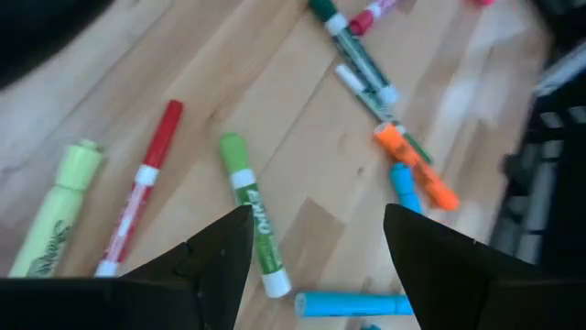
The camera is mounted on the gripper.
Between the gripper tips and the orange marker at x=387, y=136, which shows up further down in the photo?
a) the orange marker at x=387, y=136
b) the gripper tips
b
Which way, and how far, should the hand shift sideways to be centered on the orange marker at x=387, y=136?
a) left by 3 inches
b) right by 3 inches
b
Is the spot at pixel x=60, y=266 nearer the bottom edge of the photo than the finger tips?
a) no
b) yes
b
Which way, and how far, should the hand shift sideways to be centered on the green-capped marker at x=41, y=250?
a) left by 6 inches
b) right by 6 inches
a
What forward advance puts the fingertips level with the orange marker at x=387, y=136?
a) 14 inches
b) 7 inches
b
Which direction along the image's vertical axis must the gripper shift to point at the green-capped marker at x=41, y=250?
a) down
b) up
a
